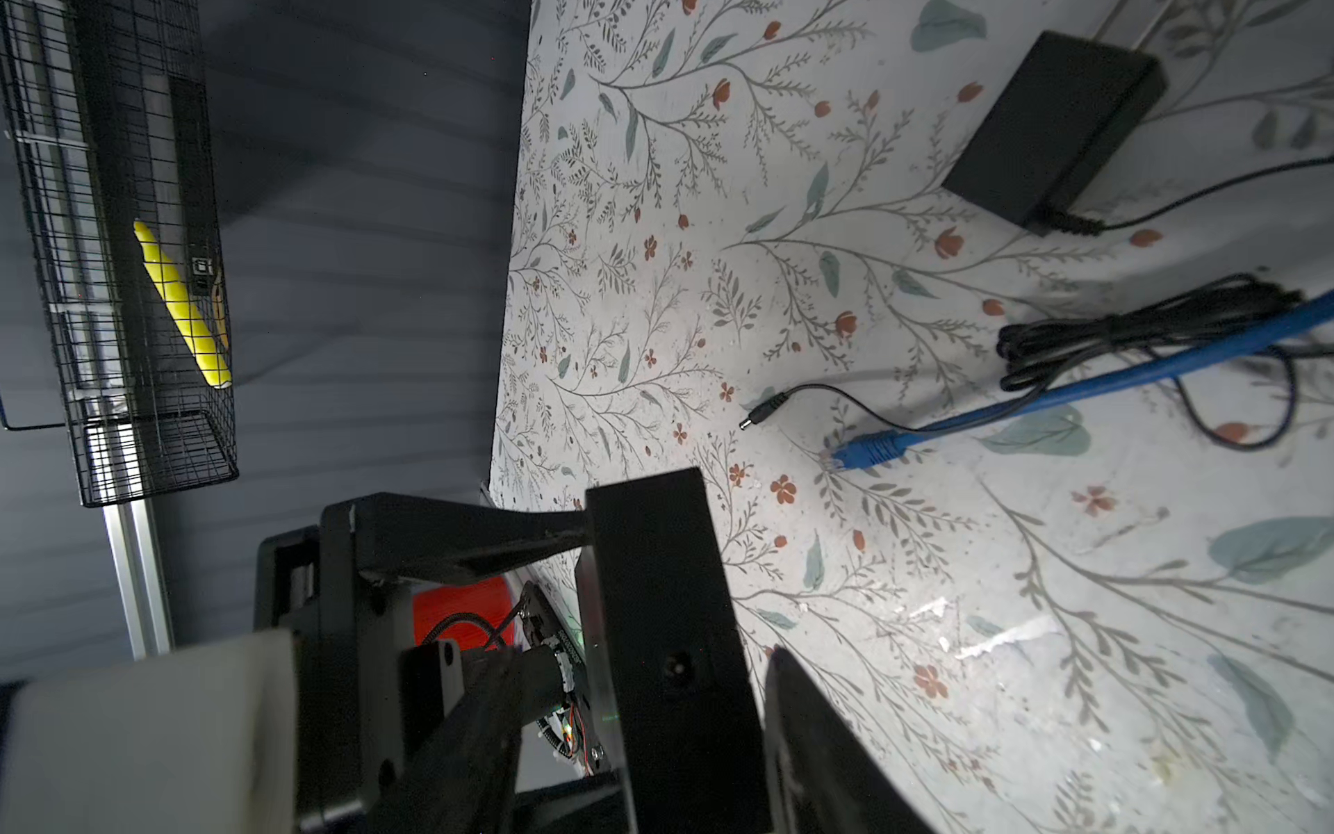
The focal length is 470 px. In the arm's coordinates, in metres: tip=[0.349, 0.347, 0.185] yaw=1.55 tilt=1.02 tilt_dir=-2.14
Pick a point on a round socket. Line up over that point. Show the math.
Round socket: pixel (679, 664)
Where the gripper would land: (637, 674)
Error right in the image ≈ 0.006 m
Error up in the image ≈ 0.002 m
Image right, in the arm's axes = (cos(yaw), sin(yaw)) = (cos(1.55), sin(1.55)) = (0.021, 1.000)
Image up, in the arm's axes = (-sin(yaw), cos(yaw)) = (-1.000, 0.021)
Move = error right × image right + error up × image up = 0.006 × (0.021, 1.000) + 0.002 × (-1.000, 0.021) = (-0.002, 0.006) m
Goal = tip + move = (0.349, 0.347) + (-0.002, 0.006) = (0.347, 0.353) m
Distance to move = √((-0.002)² + 0.006²) = 0.006 m
Already lined up (within 0.02 m)? 0.006 < 0.02, so yes
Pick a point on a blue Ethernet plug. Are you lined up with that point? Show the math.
Blue Ethernet plug: pixel (866, 452)
Where the gripper would land: (637, 674)
Error right in the image ≈ -0.037 m, after correcting for the viewing angle (in raw pixels, the point is right of the landing spot)
Error up in the image ≈ 0.029 m
Image right, in the arm's axes = (cos(yaw), sin(yaw)) = (cos(1.55), sin(1.55)) = (0.021, 1.000)
Image up, in the arm's axes = (-sin(yaw), cos(yaw)) = (-1.000, 0.021)
Move = error right × image right + error up × image up = -0.037 × (0.021, 1.000) + 0.029 × (-1.000, 0.021) = (-0.030, -0.036) m
Goal = tip + move = (0.349, 0.347) + (-0.030, -0.036) = (0.319, 0.311) m
Distance to move = √((-0.030)² + (-0.036)²) = 0.047 m
Lined up (within 0.02 m)? 0.047 ≥ 0.02, so no
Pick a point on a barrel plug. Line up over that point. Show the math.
Barrel plug: pixel (755, 420)
Where the gripper would land: (637, 674)
Error right in the image ≈ -0.109 m, after correcting for the viewing angle (in raw pixels, the point is right of the landing spot)
Error up in the image ≈ 0.042 m
Image right, in the arm's axes = (cos(yaw), sin(yaw)) = (cos(1.55), sin(1.55)) = (0.021, 1.000)
Image up, in the arm's axes = (-sin(yaw), cos(yaw)) = (-1.000, 0.021)
Move = error right × image right + error up × image up = -0.109 × (0.021, 1.000) + 0.042 × (-1.000, 0.021) = (-0.044, -0.108) m
Goal = tip + move = (0.349, 0.347) + (-0.044, -0.108) = (0.305, 0.239) m
Distance to move = √((-0.044)² + (-0.108)²) = 0.117 m
Already lined up (within 0.02 m)? 0.117 ≥ 0.02, so no
